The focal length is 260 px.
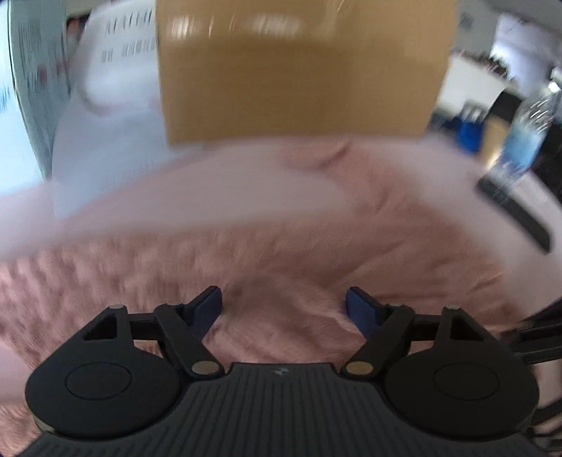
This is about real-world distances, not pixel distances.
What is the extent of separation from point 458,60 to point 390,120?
3.247m

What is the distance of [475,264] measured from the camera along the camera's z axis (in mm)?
190

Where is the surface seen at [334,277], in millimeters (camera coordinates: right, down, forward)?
(35, 34, 176)

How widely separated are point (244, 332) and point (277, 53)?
0.913 feet

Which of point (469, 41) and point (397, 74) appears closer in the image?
point (397, 74)

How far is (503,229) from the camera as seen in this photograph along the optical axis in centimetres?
25.6

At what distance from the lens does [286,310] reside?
15.4cm

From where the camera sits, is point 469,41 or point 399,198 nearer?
point 399,198

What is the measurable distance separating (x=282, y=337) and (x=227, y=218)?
0.394ft

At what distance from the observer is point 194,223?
21.8cm

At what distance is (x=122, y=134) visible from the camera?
1.088ft

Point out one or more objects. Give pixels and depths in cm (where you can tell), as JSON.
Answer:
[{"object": "sweater", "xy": [281, 246], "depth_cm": 19.2}, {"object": "water bottle", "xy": [523, 140]}]

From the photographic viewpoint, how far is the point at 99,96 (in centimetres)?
35.3

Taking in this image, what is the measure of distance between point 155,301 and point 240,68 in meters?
0.250

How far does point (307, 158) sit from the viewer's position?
0.310m

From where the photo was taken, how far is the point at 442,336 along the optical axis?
0.226 ft

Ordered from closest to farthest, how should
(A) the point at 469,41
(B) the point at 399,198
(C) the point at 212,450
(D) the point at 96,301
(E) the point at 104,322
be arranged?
(C) the point at 212,450
(E) the point at 104,322
(D) the point at 96,301
(B) the point at 399,198
(A) the point at 469,41

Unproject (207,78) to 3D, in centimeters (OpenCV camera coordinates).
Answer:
(-8.3, -16.7, 25.0)
